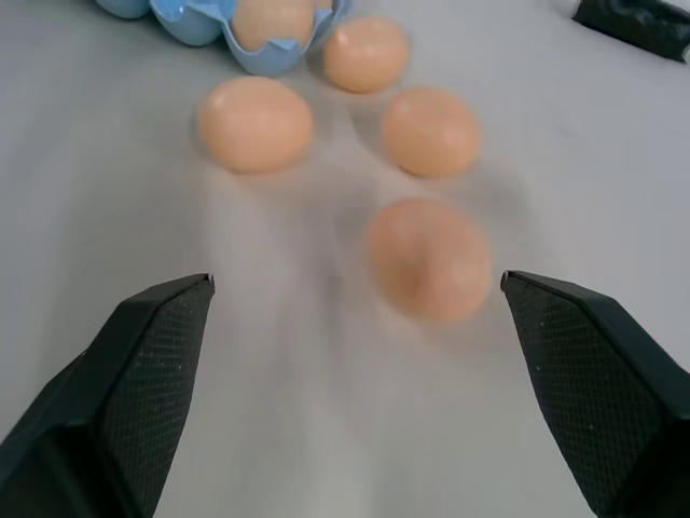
(1) Depth check: is the surface at x=519, y=290 in front of the surface at x=250, y=110 from the camera's point of view?
[A] No
[B] Yes
Solution: [B] Yes
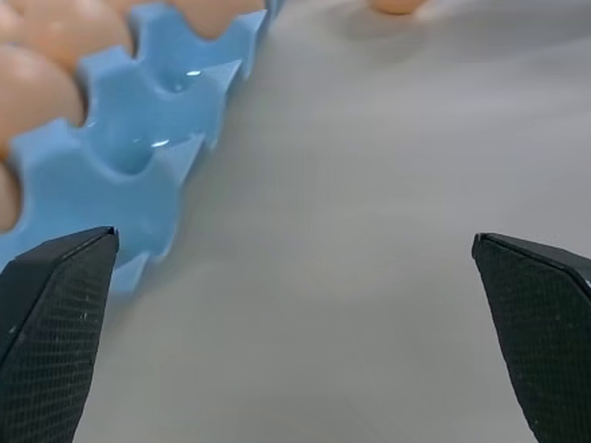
(2) Depth check: is the surface at x=133, y=150 in front of the surface at x=31, y=438 from the camera's point of view?
[A] Yes
[B] No
Solution: [B] No
